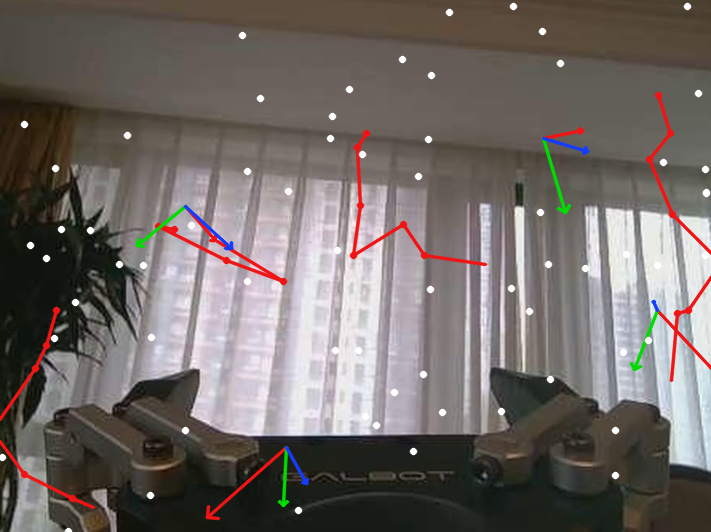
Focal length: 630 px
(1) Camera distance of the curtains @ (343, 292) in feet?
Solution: That's 8.4 feet.
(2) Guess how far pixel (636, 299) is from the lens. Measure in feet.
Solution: Depth: 8.8 feet.
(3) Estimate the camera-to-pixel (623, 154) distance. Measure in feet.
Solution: Its depth is about 8.5 feet.
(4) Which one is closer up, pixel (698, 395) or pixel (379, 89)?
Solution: That would be pixel (379, 89).
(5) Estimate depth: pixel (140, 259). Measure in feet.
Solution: It's roughly 8.3 feet from the lens.
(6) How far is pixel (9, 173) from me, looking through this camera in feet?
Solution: Maybe 7.9 feet.
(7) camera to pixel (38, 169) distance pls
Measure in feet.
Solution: Pixel (38, 169) sits about 7.9 feet away.
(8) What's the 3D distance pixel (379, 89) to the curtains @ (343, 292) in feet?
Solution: Best guess: 2.7 feet.
